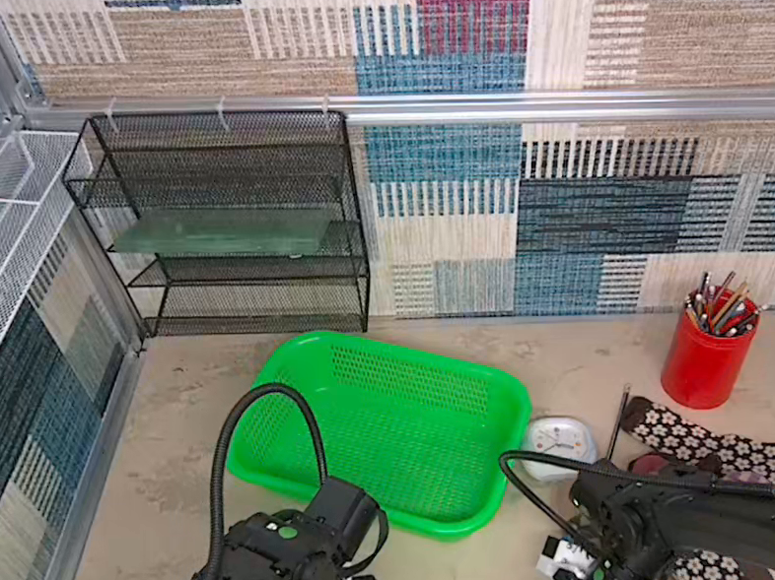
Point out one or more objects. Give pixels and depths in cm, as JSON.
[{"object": "red pencil cup", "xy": [709, 352], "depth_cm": 104.3}, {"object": "green mat on shelf", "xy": [270, 236], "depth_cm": 94.4}, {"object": "black wire mesh shelf", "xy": [221, 233], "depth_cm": 96.4}]
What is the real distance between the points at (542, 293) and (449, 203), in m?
0.233
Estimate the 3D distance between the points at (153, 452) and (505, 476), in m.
0.543
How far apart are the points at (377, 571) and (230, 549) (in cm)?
38.5
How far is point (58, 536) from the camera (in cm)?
104.3
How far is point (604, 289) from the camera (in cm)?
123.1
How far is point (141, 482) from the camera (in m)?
1.048
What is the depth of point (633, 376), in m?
1.171
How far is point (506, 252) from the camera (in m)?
1.174
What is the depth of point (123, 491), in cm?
103.5
